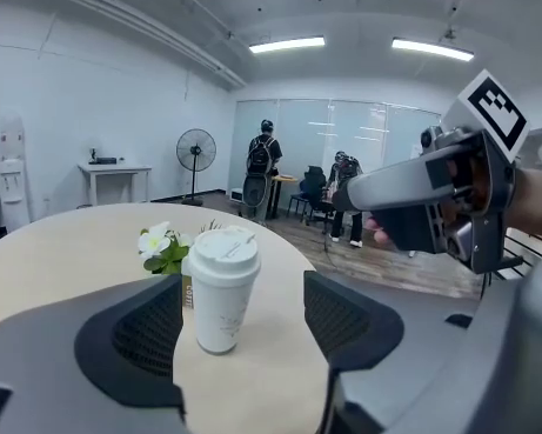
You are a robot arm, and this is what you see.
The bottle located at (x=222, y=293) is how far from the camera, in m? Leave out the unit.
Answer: 0.184
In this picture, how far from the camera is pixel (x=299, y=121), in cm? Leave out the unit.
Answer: 335.9
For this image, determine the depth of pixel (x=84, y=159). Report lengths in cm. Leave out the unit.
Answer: 143.0
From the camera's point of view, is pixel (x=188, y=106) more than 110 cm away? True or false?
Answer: True.
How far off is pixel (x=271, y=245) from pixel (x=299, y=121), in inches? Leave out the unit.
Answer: 137.1
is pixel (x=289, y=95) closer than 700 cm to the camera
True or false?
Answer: True.
